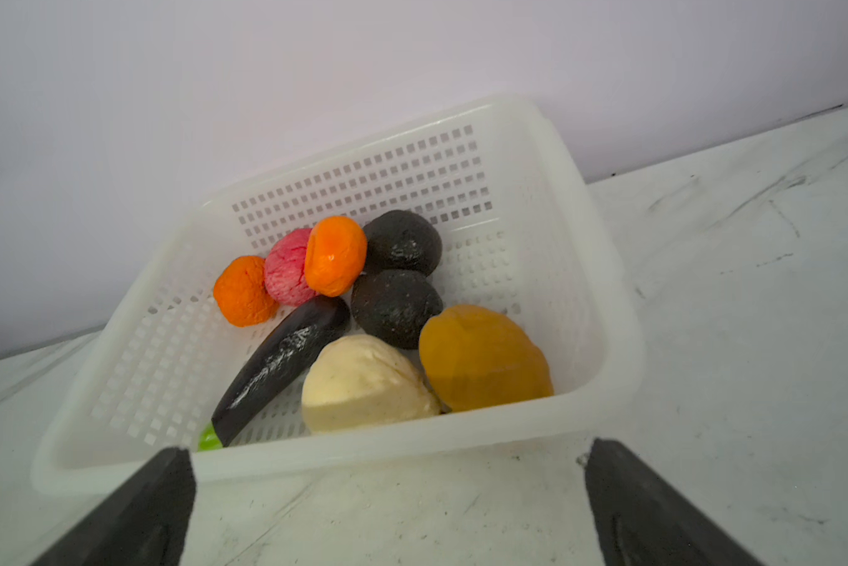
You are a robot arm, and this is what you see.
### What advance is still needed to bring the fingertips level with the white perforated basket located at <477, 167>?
roughly 0.294 m

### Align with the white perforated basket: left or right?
right

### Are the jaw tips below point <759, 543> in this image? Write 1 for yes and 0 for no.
0

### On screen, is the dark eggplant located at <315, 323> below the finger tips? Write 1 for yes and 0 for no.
0

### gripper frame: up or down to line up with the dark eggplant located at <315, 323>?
down

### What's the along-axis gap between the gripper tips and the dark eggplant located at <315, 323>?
roughly 0.205 m

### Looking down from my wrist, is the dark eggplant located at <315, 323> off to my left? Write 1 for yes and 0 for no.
1

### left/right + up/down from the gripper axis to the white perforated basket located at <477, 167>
right: 0.086 m, down: 0.039 m

